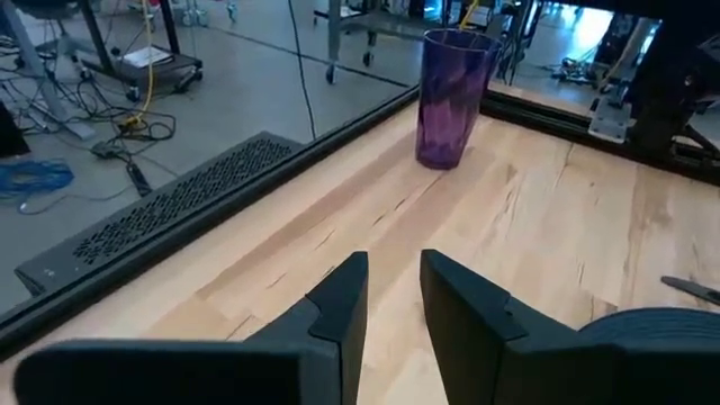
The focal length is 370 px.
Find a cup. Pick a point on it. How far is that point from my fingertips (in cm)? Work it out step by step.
Where the fingertips would meet: at (397, 270), depth ≈ 11.0 cm
Cup: at (461, 52), depth ≈ 38.4 cm
Ahead = object depth - fingertip depth = 38.4 - 11.0 = 27.4 cm
Right of the fingertips ≈ 9.4 cm
Down from the fingertips ≈ -18.2 cm
Distance = √(ahead² + right² + down²) = √(27.4² + 9.4² + (-18.2)²) = 34.2 cm
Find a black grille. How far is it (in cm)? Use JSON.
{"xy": [194, 192], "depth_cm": 76.8}
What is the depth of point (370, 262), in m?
0.350
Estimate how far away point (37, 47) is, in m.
2.613
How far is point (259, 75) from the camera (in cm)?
292.9
